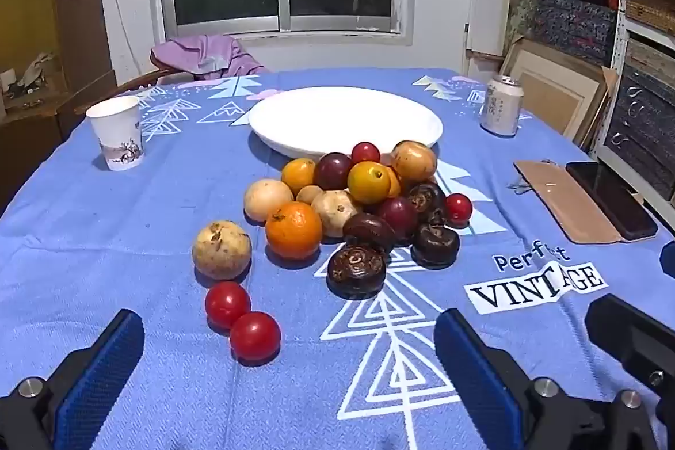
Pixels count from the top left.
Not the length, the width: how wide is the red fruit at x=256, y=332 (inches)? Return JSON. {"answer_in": 1.2}
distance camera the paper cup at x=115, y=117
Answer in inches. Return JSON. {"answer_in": 15.1}
